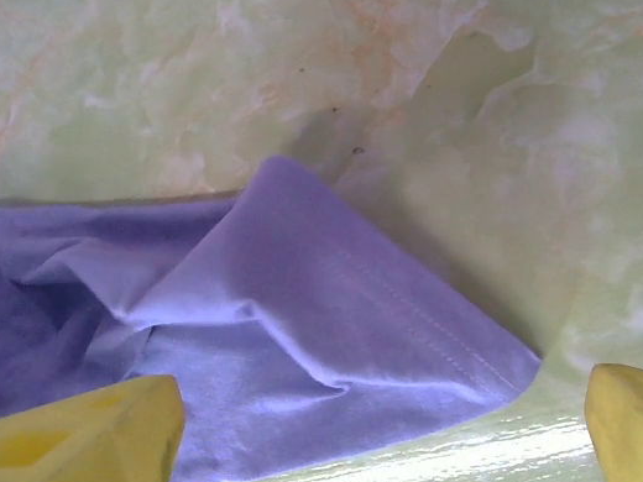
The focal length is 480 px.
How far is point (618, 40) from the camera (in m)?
0.17
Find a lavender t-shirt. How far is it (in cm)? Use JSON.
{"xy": [334, 340], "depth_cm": 16.1}
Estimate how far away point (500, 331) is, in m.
0.17
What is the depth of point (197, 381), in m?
0.20
